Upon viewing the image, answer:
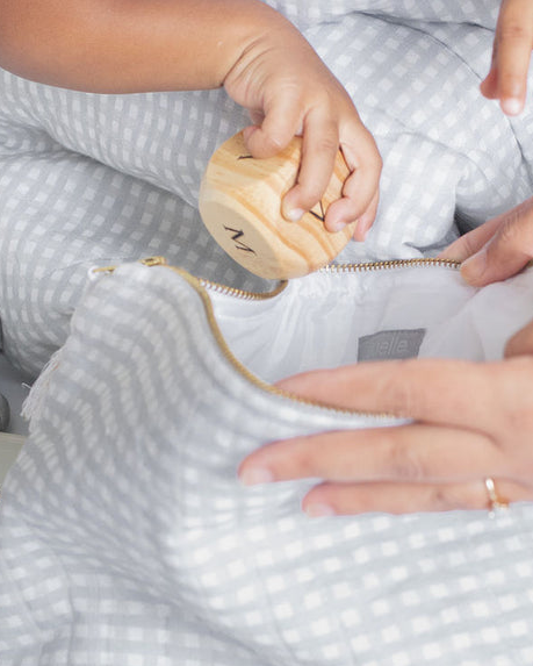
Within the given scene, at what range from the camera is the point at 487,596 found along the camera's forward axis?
708mm

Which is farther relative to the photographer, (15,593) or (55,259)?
(55,259)

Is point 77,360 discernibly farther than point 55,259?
No

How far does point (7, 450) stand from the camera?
3.33 feet

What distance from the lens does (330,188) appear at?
2.59 feet

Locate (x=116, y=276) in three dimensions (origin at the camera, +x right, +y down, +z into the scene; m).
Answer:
(-0.10, -0.04, 0.78)

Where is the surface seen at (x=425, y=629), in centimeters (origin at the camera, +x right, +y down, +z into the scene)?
(9, 16, 70)

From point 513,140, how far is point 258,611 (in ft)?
1.39

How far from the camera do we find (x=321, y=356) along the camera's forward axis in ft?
2.65

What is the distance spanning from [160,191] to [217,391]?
0.44 meters

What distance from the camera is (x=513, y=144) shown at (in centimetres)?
93

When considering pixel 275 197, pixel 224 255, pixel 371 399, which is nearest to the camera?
pixel 371 399

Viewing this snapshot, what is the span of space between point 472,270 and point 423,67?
0.60 ft

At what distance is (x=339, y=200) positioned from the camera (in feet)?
2.60

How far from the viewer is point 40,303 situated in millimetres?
1033

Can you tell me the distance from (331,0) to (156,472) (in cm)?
40

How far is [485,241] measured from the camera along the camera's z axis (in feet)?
2.84

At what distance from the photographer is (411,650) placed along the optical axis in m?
0.69

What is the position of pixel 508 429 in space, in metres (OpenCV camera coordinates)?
(0.11, 0.05, 0.59)

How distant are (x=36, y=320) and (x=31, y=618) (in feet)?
1.00

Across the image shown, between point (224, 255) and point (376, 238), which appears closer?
point (376, 238)

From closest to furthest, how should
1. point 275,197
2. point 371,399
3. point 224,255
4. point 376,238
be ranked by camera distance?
1. point 371,399
2. point 275,197
3. point 376,238
4. point 224,255

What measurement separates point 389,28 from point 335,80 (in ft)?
0.47
